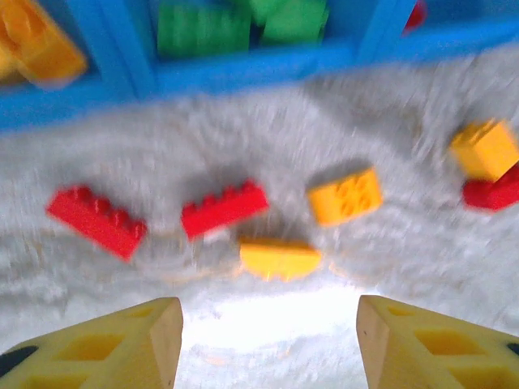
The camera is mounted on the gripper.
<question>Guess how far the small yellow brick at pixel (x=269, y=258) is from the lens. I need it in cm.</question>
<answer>About 23.9 cm.</answer>
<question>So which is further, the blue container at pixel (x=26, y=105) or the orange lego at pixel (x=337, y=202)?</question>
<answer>The orange lego.</answer>
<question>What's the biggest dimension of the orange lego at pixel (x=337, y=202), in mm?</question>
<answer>About 58 mm.</answer>
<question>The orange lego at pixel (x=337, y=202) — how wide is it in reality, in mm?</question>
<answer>About 33 mm.</answer>
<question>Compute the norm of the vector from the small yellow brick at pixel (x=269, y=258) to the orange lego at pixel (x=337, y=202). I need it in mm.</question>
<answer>About 71 mm.</answer>
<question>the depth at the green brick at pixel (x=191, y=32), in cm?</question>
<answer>About 22.1 cm.</answer>
